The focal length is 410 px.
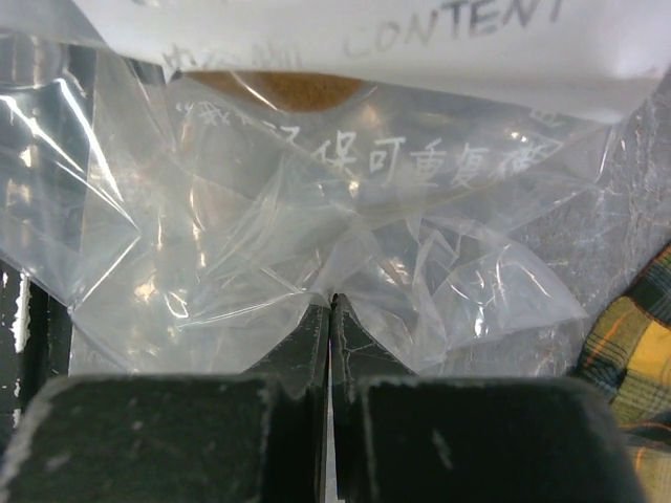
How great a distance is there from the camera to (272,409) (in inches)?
1.36

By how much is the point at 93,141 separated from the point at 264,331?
12.2 centimetres

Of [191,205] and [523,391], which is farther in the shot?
[191,205]

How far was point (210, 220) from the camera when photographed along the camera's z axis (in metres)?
0.199

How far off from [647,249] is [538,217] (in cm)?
6.9

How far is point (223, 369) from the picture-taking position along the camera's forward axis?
219mm

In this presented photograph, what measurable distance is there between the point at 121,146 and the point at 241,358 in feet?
0.395

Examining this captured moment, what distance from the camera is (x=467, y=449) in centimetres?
3.0

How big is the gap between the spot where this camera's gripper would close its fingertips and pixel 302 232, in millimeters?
64

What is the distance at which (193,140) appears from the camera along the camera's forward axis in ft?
0.620

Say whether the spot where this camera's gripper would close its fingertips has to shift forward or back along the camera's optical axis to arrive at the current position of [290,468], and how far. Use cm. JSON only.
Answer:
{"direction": "back", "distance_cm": 9.9}

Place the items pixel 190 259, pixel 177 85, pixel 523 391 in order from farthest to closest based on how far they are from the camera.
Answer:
pixel 190 259
pixel 177 85
pixel 523 391

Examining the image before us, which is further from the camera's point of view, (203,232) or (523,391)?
(203,232)

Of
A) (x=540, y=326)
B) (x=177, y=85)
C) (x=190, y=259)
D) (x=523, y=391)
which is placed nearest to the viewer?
(x=523, y=391)

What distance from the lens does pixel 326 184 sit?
0.661ft

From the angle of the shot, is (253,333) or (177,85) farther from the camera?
(253,333)

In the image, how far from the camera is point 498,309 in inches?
8.86

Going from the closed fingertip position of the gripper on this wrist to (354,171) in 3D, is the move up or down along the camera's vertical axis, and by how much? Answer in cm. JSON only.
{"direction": "up", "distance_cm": 5.7}

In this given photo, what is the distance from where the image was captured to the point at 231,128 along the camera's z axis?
18.9cm

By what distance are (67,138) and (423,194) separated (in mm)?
169

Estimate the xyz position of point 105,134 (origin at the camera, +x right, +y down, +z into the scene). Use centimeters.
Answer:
(-10.4, -5.4, 18.4)

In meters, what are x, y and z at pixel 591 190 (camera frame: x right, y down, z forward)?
(0.131, -0.032, 0.207)

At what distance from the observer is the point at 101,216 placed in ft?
0.633

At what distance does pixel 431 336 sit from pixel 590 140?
0.424ft

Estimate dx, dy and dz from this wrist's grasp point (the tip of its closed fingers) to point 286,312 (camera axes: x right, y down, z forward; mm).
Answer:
(-24, 15, 66)

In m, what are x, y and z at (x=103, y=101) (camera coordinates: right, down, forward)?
(-0.103, -0.068, 0.181)

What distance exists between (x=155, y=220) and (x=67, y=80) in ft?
0.229
